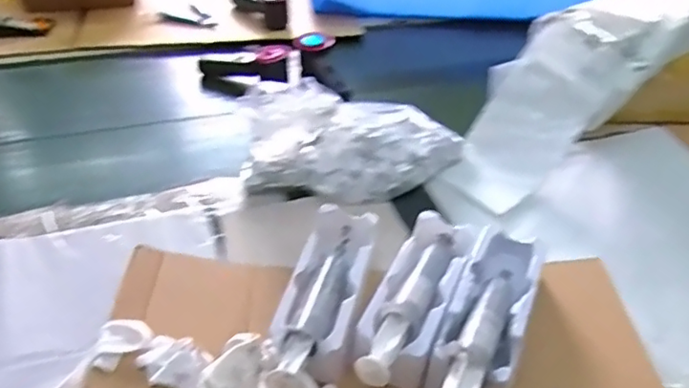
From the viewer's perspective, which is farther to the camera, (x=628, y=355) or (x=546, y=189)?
(x=546, y=189)

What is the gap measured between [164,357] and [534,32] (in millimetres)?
642

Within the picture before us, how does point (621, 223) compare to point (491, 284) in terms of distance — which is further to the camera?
point (621, 223)

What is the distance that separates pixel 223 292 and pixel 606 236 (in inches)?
18.79

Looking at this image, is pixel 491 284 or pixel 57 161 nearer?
pixel 491 284

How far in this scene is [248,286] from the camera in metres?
0.62

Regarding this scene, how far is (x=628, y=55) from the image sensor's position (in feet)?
2.61

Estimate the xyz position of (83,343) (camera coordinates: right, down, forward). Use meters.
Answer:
(-0.250, 0.143, 0.570)

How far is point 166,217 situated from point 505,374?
1.400ft

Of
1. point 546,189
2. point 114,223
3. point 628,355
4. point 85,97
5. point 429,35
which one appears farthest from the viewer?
point 429,35

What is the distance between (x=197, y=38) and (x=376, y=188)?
0.55 metres

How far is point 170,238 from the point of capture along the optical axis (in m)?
0.67

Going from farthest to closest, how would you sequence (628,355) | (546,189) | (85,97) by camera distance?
1. (85,97)
2. (546,189)
3. (628,355)

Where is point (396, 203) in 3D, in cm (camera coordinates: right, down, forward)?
(6.6, 1.2, 75.9)

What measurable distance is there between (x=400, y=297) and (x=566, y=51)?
445 millimetres

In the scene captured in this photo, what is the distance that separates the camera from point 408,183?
0.75 meters

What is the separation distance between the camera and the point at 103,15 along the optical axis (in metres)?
1.16

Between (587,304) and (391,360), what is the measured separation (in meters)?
0.22

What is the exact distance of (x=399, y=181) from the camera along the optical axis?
28.97 inches

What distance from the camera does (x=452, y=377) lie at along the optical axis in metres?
0.47

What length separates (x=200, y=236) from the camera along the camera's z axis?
26.94 inches

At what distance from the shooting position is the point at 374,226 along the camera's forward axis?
0.63m

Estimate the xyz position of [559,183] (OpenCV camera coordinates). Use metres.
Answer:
(0.287, -0.013, 0.785)
